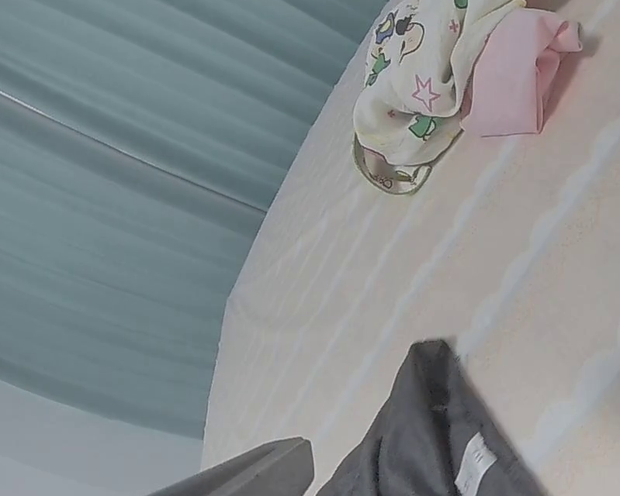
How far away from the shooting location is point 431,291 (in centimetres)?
26.6

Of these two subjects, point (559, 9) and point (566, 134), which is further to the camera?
point (559, 9)

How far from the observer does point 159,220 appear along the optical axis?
1.84 m

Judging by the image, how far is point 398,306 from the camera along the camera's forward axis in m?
0.30

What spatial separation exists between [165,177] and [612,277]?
1.80 m

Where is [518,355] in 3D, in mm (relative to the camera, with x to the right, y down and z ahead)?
(95, 53, 169)

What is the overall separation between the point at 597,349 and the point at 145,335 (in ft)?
7.43

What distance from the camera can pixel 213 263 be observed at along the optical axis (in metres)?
1.95

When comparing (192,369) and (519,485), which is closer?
(519,485)

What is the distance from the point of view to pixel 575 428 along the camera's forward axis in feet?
0.41

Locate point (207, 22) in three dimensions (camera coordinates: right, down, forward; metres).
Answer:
(-0.427, -0.803, 1.447)

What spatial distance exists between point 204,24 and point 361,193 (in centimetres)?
130.3

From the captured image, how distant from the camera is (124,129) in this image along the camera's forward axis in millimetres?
1631

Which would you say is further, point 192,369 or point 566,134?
point 192,369

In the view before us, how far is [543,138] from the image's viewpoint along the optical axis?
20.5cm

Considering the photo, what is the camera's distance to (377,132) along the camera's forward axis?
1.053 feet

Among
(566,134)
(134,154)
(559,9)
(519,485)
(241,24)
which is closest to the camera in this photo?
(519,485)

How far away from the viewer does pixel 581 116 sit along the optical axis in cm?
17.8

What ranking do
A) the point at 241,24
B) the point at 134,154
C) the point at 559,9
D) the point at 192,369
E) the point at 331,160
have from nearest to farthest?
the point at 559,9, the point at 331,160, the point at 241,24, the point at 134,154, the point at 192,369

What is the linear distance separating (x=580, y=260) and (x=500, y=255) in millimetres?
59

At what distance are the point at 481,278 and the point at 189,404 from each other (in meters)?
2.48

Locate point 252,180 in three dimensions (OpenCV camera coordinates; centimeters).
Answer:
(-24.5, -27.5, 175.9)

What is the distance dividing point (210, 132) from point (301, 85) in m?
0.40
